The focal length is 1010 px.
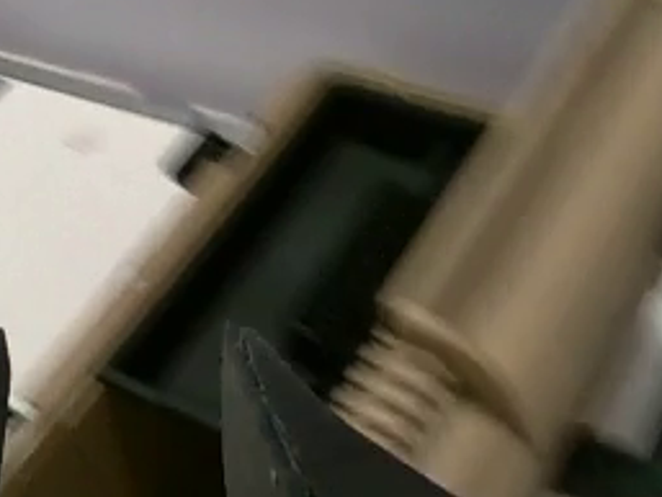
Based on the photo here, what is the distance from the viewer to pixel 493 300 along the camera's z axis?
0.302 meters

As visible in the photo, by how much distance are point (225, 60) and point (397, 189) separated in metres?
0.339

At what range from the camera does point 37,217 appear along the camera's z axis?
0.927 meters

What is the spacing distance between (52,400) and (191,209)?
159 mm

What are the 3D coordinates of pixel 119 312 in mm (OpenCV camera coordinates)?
(-131, 40, 617)

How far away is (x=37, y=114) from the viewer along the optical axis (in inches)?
40.46

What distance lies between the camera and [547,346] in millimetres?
304

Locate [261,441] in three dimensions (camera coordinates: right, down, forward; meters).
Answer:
(-0.007, 0.020, 0.104)

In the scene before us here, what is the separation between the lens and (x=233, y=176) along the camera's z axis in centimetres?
68.0

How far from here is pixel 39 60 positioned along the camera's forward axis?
1090mm

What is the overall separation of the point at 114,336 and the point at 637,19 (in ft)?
1.179

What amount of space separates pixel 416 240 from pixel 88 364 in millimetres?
217

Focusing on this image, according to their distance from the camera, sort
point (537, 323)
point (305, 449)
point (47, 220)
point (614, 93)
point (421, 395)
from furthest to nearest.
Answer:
point (47, 220)
point (614, 93)
point (537, 323)
point (421, 395)
point (305, 449)

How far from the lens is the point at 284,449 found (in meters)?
0.097

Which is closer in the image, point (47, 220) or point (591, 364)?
point (591, 364)

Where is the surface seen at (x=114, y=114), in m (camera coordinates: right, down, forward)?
(-0.220, -0.136, 1.008)

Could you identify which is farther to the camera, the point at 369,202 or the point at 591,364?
the point at 369,202

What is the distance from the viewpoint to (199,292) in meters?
0.654

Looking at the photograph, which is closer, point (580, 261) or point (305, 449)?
point (305, 449)

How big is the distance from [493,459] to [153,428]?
0.421 meters

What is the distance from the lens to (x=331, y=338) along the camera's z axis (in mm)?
596

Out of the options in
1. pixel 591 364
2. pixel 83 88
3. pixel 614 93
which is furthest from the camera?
pixel 83 88

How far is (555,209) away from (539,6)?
43.2cm
